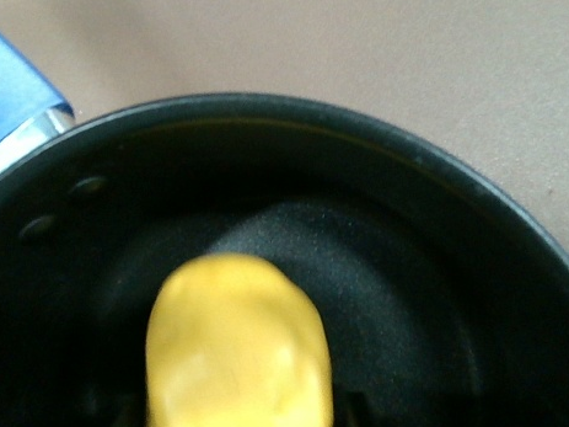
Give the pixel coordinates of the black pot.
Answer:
(466, 250)

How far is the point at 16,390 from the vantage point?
13.5cm

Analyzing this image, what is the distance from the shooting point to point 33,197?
0.104m

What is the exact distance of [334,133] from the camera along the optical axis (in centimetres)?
9.4

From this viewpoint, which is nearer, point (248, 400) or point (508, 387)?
point (248, 400)

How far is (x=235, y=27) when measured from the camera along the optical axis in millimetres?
188

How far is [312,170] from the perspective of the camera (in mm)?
134

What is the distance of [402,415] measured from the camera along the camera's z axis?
16.4cm

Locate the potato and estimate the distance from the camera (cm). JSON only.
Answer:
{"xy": [239, 390], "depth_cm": 12.4}

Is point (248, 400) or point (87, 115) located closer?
point (248, 400)

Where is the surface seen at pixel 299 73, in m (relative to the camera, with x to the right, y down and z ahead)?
(0.005, -0.053, 0.183)

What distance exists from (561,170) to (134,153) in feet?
0.471

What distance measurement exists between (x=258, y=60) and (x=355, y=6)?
0.041m

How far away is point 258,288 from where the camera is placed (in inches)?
5.37

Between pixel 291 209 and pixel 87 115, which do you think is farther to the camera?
pixel 87 115

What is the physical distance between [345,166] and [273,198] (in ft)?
0.179

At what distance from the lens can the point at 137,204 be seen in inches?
5.76

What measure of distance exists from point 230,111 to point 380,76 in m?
0.100

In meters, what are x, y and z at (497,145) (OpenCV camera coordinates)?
(0.075, -0.024, 0.171)
